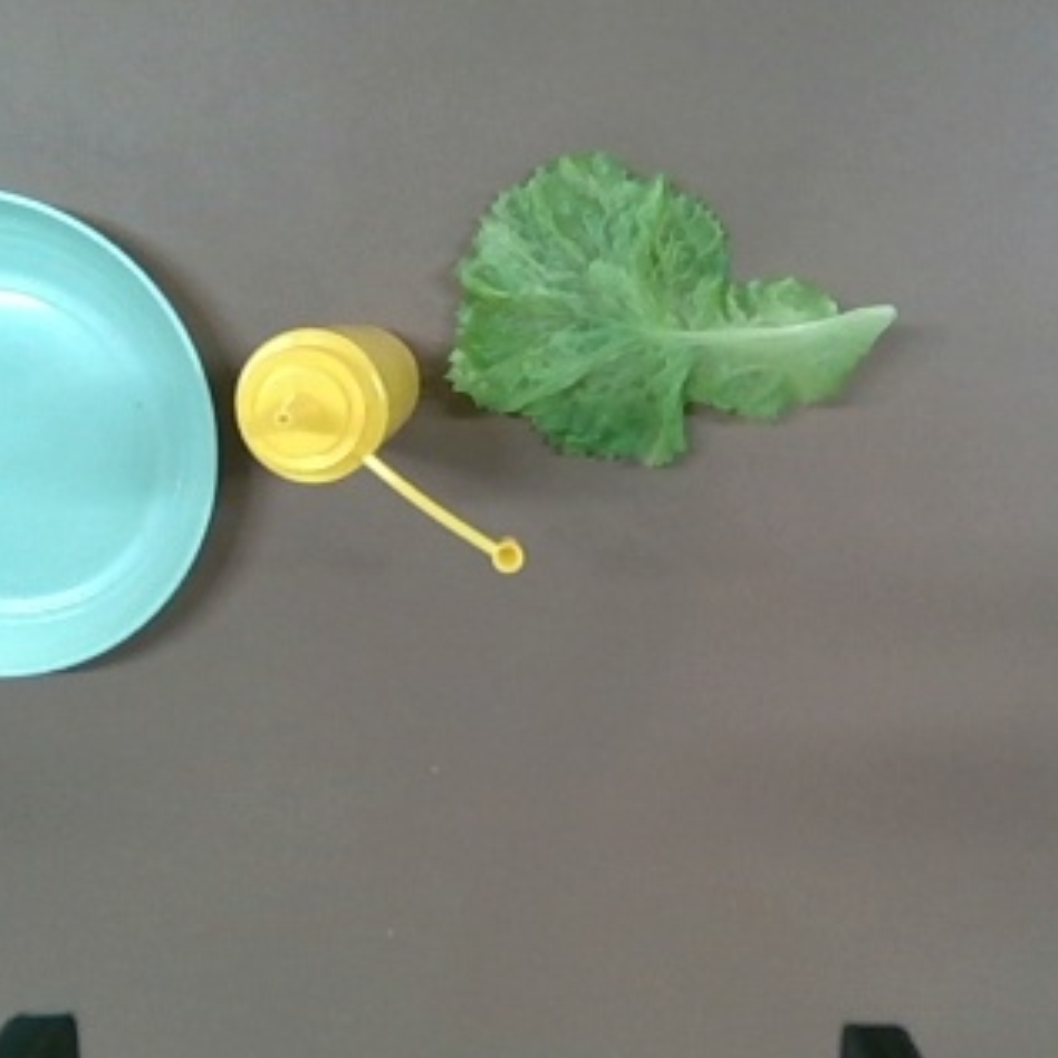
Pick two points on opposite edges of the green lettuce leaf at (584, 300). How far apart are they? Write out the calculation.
Physical size ≈ 14.3 cm
Endpoints: (474, 236), (781, 414)
Size in pixels = √((781 − 474)² + (414 − 236)²) = 355 px
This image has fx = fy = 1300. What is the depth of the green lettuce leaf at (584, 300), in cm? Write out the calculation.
Distance from the camera = focal length × physical size ÷ size in pixels = 1300 × 14.3 ÷ 355 = 52.4 cm
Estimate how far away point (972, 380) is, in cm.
53.9
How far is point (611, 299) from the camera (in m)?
0.516
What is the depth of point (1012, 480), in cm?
54.8
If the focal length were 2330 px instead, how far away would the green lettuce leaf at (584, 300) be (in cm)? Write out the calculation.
Distance from the camera = focal length × physical size ÷ size in pixels = 2330 × 14.3 ÷ 355 = 93.9 cm
